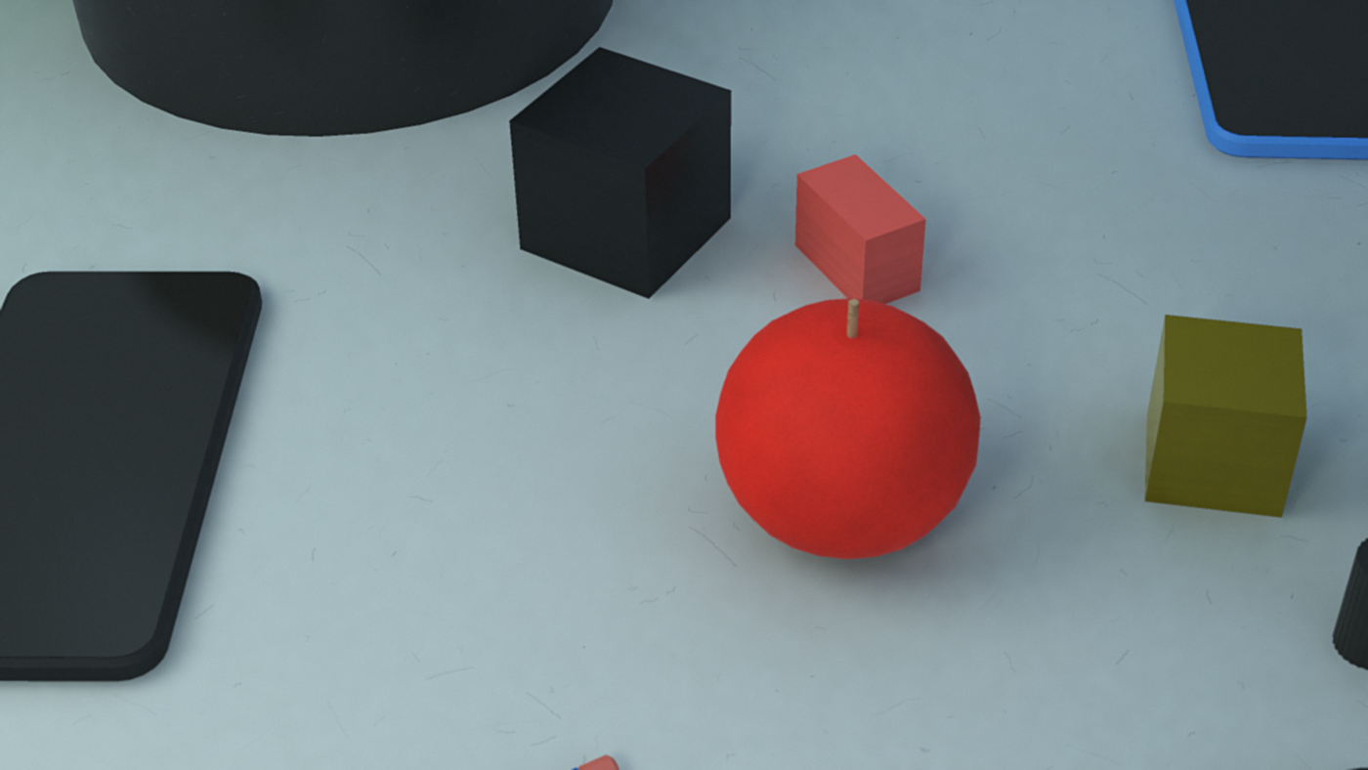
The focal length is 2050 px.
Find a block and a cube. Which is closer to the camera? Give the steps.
Block: pixel (1225, 415), depth ≈ 51.8 cm
Cube: pixel (622, 170), depth ≈ 58.3 cm
Comparison: 51.8 < 58.3
Closer: block
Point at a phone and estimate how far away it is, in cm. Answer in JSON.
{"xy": [109, 459], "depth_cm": 54.8}
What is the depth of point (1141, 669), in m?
0.498
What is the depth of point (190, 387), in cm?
56.9
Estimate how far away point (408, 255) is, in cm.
62.7
